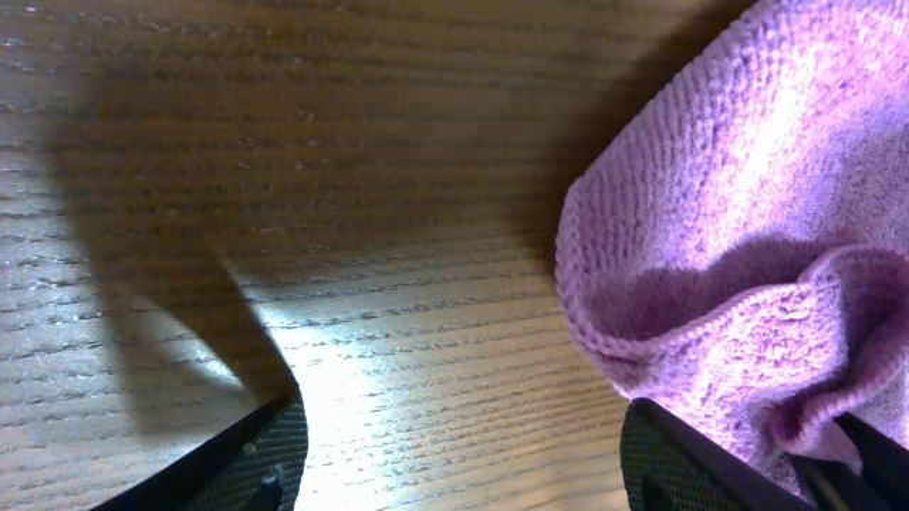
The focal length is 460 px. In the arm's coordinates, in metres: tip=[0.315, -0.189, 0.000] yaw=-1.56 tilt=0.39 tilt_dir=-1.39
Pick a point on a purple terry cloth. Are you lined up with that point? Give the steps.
Purple terry cloth: pixel (733, 242)
Where the gripper would land: (433, 383)
Error right in the picture ≈ 0.072 m
Error up in the picture ≈ 0.030 m
Picture right, in the arm's axes = (cos(yaw), sin(yaw)) = (cos(-1.56), sin(-1.56)) = (0.011, -1.000)
Picture up, in the arm's axes = (-sin(yaw), cos(yaw)) = (1.000, 0.011)
Move = error right × picture right + error up × picture up = 0.072 × (0.011, -1.000) + 0.030 × (1.000, 0.011) = (0.031, -0.072) m
New position = tip + move = (0.315, -0.189) + (0.031, -0.072) = (0.346, -0.261) m
Distance to move = √(0.031² + (-0.072)²) = 0.078 m
Lined up (within 0.02 m)? 0.078 ≥ 0.02, so no
